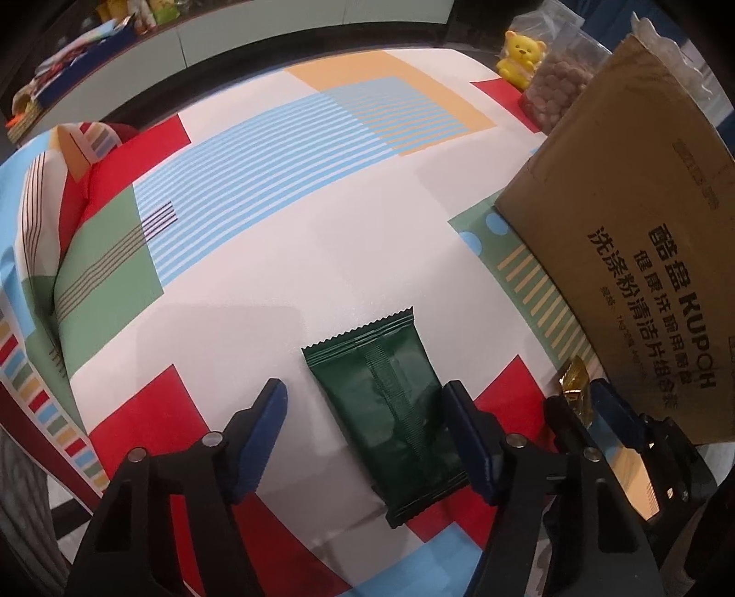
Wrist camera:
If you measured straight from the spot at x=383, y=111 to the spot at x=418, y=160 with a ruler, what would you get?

That's roughly 6.2 centimetres.

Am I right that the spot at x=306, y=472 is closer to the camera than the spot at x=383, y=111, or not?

yes

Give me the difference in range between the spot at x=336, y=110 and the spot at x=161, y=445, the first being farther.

By about 7.4 centimetres.

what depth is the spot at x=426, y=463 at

It's roughly 11.2 centimetres from the lens.

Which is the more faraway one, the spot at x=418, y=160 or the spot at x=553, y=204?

The spot at x=418, y=160, I'd say.

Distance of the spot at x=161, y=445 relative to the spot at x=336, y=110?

Estimated: 25.3 centimetres.

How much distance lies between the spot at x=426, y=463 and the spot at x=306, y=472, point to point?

Roughly 5.5 centimetres in a straight line.

